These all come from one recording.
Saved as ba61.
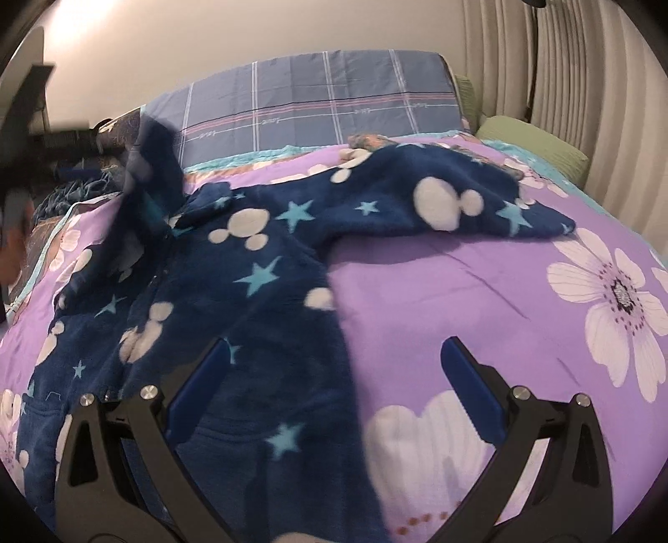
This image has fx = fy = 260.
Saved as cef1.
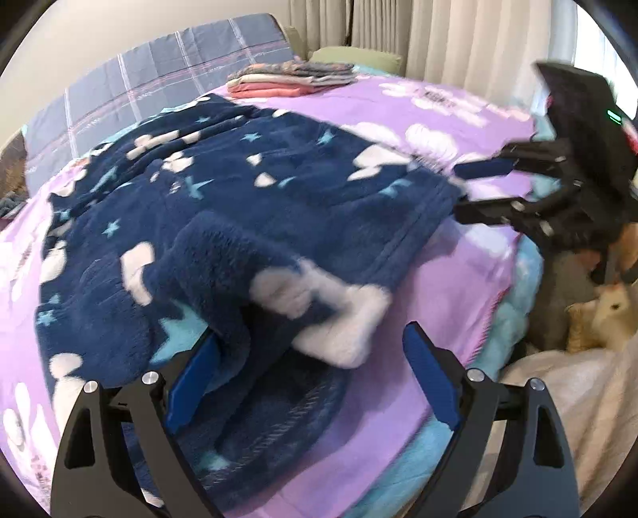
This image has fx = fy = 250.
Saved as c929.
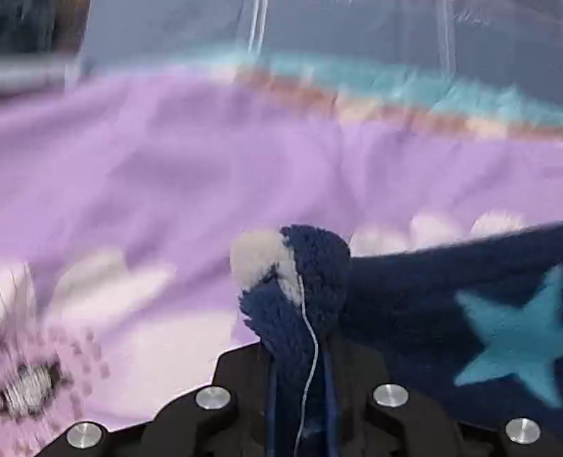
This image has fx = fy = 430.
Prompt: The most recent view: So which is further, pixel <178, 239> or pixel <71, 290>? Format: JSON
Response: {"result": "pixel <178, 239>"}

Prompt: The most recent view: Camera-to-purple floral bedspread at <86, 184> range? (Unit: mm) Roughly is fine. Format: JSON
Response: {"result_mm": 336}

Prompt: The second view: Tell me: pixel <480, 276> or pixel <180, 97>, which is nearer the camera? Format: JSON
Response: {"result": "pixel <480, 276>"}

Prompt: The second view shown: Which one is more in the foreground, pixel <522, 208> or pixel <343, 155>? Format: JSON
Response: {"result": "pixel <522, 208>"}

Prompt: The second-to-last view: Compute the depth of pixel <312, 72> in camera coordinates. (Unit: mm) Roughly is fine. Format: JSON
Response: {"result_mm": 437}

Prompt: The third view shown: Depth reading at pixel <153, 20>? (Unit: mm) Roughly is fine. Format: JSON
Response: {"result_mm": 570}

